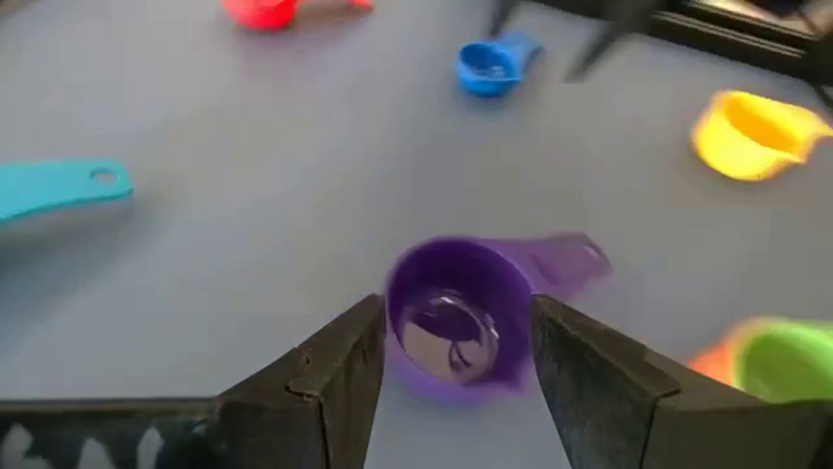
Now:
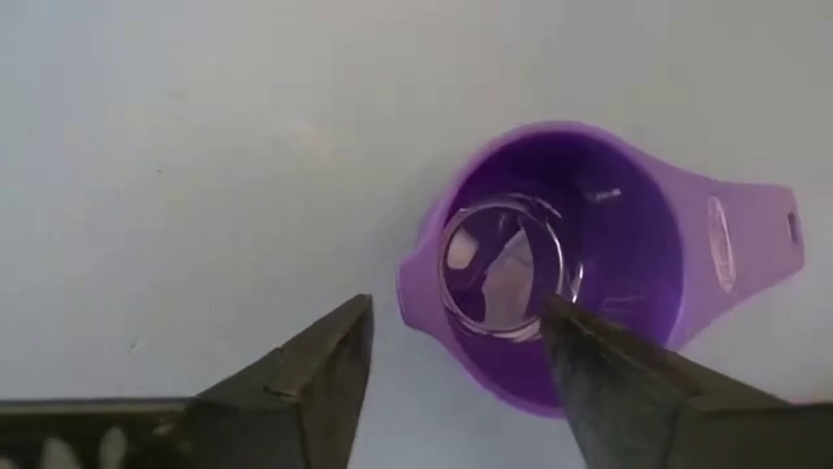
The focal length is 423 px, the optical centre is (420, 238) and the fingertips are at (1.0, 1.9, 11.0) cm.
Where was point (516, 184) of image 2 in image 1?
[429, 281]
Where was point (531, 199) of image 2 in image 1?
[443, 291]
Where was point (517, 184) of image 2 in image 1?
[430, 281]
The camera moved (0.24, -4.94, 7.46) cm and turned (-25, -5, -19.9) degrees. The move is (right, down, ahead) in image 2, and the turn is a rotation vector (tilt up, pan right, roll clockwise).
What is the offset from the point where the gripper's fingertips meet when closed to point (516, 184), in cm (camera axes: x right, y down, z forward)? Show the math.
Same point in image 1: (429, 281)
Lens distortion: small
With the camera's turn undone = (429, 281) rotated by (25, 5, 19.9) degrees = (485, 102)
Parallax in y = 102 - 184 = -82 px
Pixels from centre = 102 - 238 = -136 px
Depth = (focal length * move down - pixels from centre * move ahead) / parallax = (423 * (-4.94) - (-136) * 7.46) / (-82) = (-2089.62 - (-1014.56)) / (-82) = -1075.06 / (-82) = 13.1 cm
Right of the camera = (x - centre x) * depth / focal length = (516 - 420) * 13.1 / 423 = 3.0 cm
Down from the camera = (y - centre y) * depth / focal length = (184 - 238) * 13.1 / 423 = -1.7 cm
From the fingertips = (right, down, depth) - fingertips = (3.0, -1.7, 13.1) - (1.0, 1.9, 11.0) = (2.0, -3.6, 2.1) cm
Between the fingers? no
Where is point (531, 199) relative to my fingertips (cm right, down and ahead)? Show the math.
Same point in image 1: (443, 291)
Lens distortion: small
With the camera's turn undone = (443, 291) rotated by (25, 5, 19.9) degrees = (495, 117)
Parallax in y = 117 - 199 = -82 px
Pixels from centre = 117 - 238 = -121 px
Depth = (focal length * move down - pixels from centre * move ahead) / parallax = (423 * (-4.94) - (-121) * 7.46) / (-82) = (-2089.62 - (-902.66)) / (-82) = -1186.96 / (-82) = 14.5 cm
Right of the camera = (x - centre x) * depth / focal length = (531 - 420) * 14.5 / 423 = 3.8 cm
Down from the camera = (y - centre y) * depth / focal length = (199 - 238) * 14.5 / 423 = -1.3 cm
From the fingertips = (right, down, depth) - fingertips = (3.8, -1.3, 14.5) - (1.0, 1.9, 11.0) = (2.8, -3.2, 3.5) cm
Between the fingers? no
